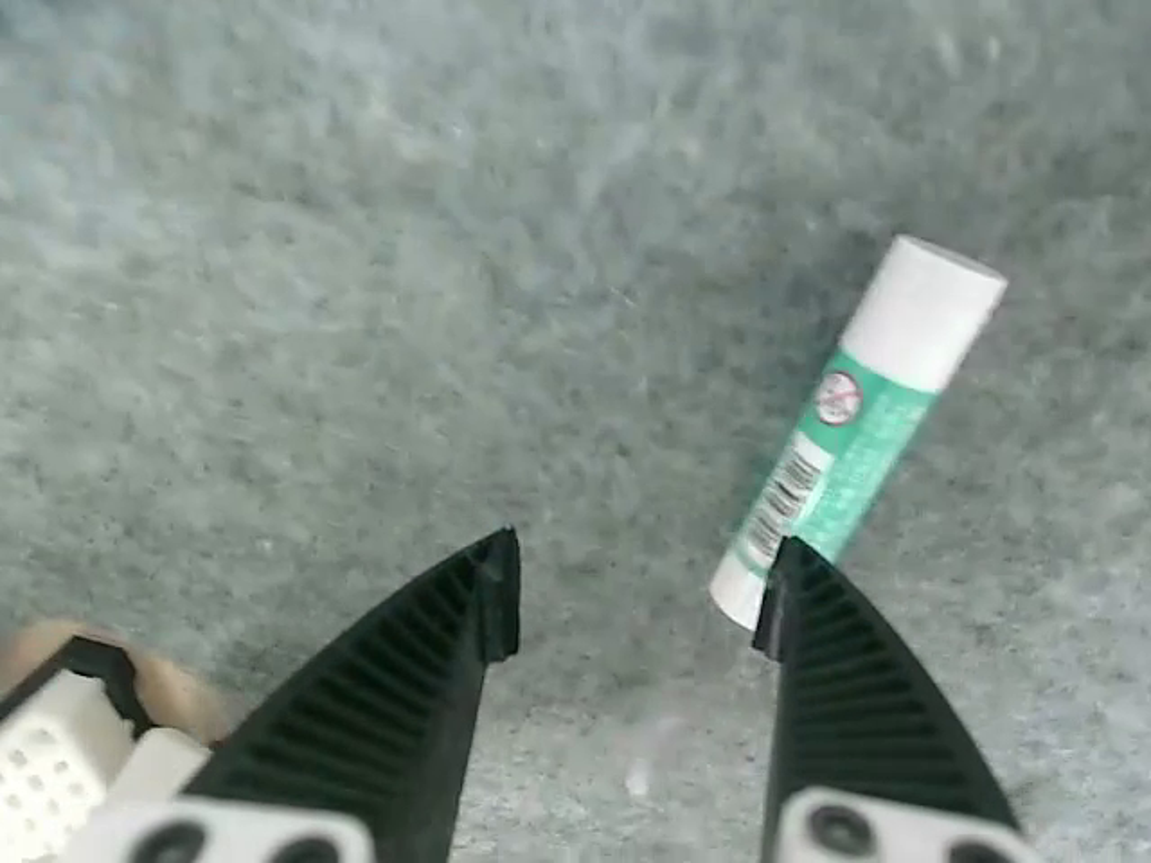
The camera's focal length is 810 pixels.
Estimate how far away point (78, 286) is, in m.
0.16
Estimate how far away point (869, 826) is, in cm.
7.4
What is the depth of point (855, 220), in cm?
15.0
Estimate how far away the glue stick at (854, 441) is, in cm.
14.7
